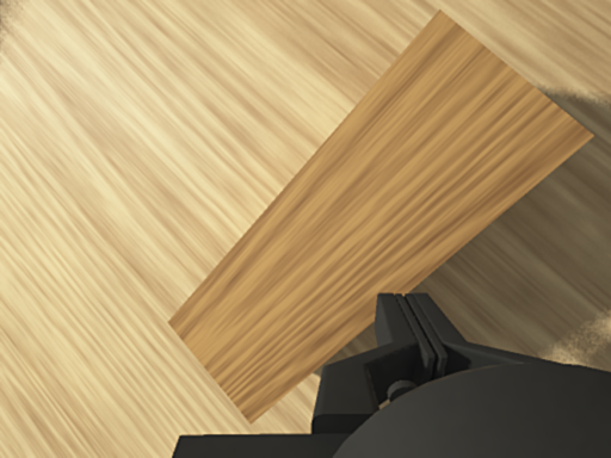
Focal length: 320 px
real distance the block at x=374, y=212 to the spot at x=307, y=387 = 120 millimeters
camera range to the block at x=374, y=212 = 108 millimeters
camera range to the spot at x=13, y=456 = 279 millimeters
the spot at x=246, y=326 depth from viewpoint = 129 millimeters
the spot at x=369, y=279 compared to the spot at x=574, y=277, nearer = the spot at x=369, y=279
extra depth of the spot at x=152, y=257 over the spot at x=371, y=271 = 96 millimeters
